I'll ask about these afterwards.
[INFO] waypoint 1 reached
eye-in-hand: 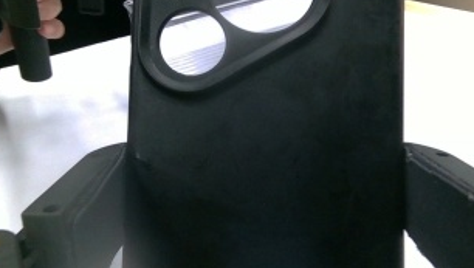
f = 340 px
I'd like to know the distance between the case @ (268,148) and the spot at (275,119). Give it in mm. ~7 mm
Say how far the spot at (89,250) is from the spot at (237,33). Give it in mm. ~58 mm
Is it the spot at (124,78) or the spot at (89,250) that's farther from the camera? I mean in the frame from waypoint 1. the spot at (124,78)
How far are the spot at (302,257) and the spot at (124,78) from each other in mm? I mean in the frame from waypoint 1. ~337 mm
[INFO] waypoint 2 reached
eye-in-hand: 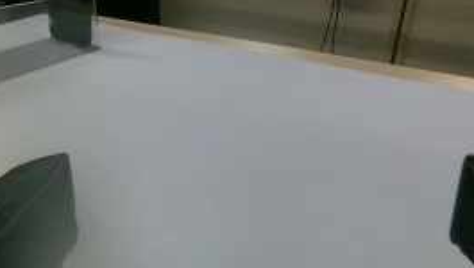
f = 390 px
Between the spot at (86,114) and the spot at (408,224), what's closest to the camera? the spot at (408,224)
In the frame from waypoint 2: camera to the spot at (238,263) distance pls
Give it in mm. ~199 mm
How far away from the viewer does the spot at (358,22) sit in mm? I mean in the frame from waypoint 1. ~83 mm
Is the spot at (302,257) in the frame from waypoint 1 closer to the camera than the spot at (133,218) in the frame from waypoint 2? yep
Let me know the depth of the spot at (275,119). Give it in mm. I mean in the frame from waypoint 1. ~80 mm
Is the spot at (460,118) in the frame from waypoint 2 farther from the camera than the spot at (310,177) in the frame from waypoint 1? yep
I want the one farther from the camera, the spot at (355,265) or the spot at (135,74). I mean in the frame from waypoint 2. the spot at (135,74)
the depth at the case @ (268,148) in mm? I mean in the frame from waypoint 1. ~80 mm
